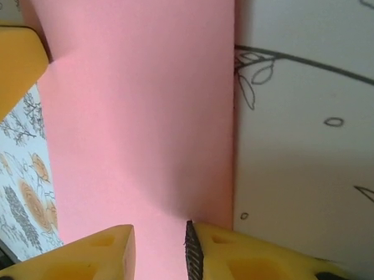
<question>What is the forward (approach-axis) distance from the jaw tips to the paper at column 140, row 63? (in cm) Format: JSON</question>
<answer>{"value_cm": 0.9}</answer>
<question>Give the two-axis move, ignoring depth, that centers the gripper on the paper at column 140, row 63. (in cm) Format: JSON Positive means left and down.</question>
<answer>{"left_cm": 0.6, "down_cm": -4.9}</answer>
